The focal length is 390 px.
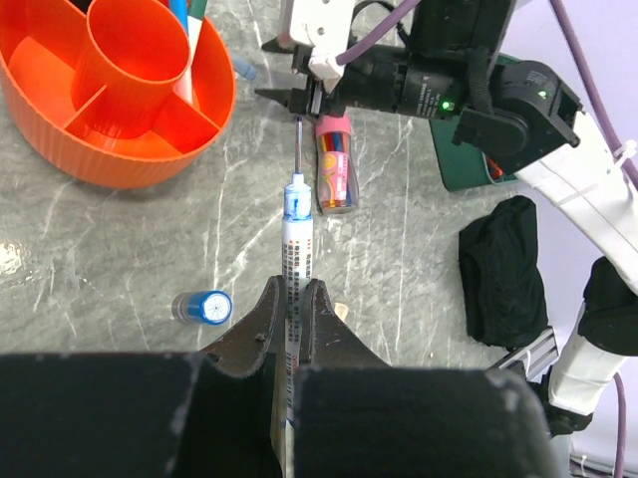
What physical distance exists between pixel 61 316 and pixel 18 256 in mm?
54

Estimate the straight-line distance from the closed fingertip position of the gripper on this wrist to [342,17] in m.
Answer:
0.208

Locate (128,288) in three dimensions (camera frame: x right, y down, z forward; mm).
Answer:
(-162, 40, 331)

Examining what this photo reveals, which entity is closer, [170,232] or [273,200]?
[170,232]

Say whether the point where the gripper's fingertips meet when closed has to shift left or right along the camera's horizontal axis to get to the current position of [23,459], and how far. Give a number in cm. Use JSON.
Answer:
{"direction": "left", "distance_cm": 1.6}

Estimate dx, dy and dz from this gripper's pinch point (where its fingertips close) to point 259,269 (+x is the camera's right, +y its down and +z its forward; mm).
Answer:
(-56, 12, 266)

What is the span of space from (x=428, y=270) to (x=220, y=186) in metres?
0.356

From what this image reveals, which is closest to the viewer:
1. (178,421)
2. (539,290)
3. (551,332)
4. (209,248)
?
(178,421)

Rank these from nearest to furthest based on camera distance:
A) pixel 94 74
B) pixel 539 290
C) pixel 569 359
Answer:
1. pixel 94 74
2. pixel 569 359
3. pixel 539 290

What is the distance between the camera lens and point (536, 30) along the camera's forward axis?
82.3 centimetres

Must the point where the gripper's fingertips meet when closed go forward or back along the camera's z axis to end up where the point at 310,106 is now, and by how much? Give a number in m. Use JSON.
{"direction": "forward", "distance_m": 0.177}

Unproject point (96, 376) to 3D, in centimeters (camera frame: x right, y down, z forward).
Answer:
(-1.9, 1.2, 3.3)

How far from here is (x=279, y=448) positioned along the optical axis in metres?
0.082

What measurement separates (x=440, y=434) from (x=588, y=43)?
0.978 m

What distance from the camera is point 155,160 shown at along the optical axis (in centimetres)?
26.1

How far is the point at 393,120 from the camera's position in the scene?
602 mm

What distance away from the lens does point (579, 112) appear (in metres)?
0.315

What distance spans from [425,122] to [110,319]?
557mm

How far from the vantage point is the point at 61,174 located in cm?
31.0

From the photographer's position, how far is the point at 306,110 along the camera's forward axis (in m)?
0.326

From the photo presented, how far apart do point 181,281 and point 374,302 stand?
26.0 centimetres

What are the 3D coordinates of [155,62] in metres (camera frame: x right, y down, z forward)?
(-0.121, -0.133, 0.287)

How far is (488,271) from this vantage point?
0.653 m

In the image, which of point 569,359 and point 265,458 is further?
point 569,359

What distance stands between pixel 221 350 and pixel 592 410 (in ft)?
2.190

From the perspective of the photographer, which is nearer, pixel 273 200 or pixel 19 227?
pixel 19 227

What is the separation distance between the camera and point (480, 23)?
274 mm
